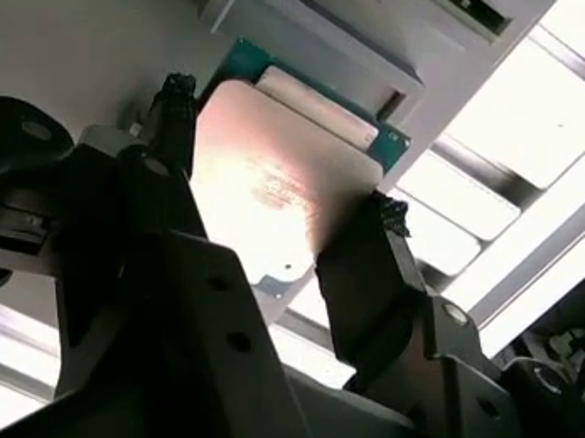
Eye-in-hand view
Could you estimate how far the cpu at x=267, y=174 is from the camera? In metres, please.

about 0.144 metres

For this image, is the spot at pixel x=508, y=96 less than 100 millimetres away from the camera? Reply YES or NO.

NO

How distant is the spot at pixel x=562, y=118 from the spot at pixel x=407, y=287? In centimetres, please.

about 10.0 centimetres

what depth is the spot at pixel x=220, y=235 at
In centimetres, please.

about 15.1 centimetres

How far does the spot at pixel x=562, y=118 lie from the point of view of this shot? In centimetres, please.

about 20.0 centimetres

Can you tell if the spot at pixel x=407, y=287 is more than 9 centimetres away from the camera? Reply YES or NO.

YES

